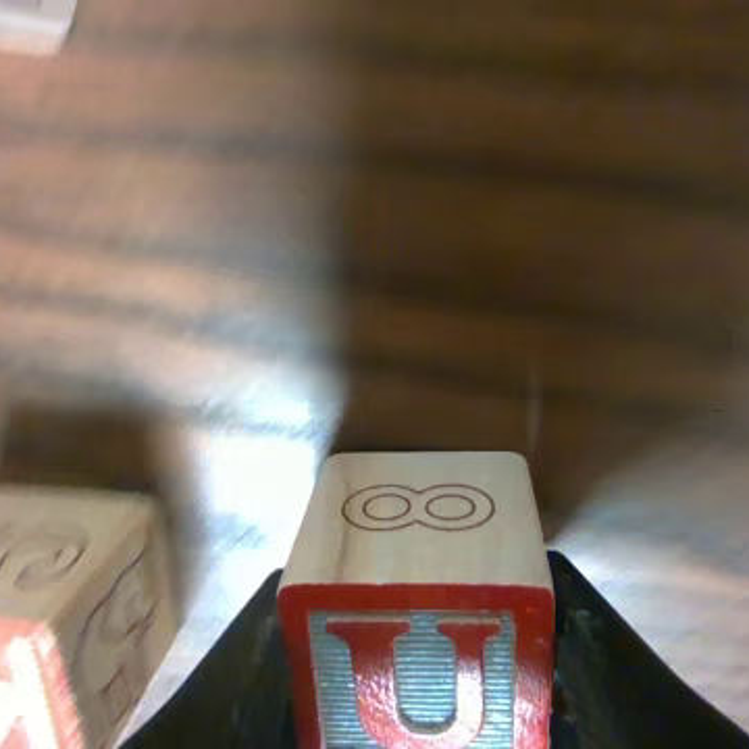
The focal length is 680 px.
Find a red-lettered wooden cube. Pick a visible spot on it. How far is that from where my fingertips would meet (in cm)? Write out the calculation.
Where the fingertips would meet: at (402, 619), depth ≈ 9.5 cm
Red-lettered wooden cube: at (417, 583), depth ≈ 7.5 cm
Ahead = object depth - fingertip depth = 7.5 - 9.5 = -2.0 cm
Right of the fingertips ≈ 0.2 cm
Down from the fingertips ≈ -1.1 cm
Distance = √(ahead² + right² + down²) = √((-2.0)² + 0.2² + (-1.1)²) = 2.3 cm
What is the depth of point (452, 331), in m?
0.094
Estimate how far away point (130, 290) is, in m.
0.097
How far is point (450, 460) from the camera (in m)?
0.098
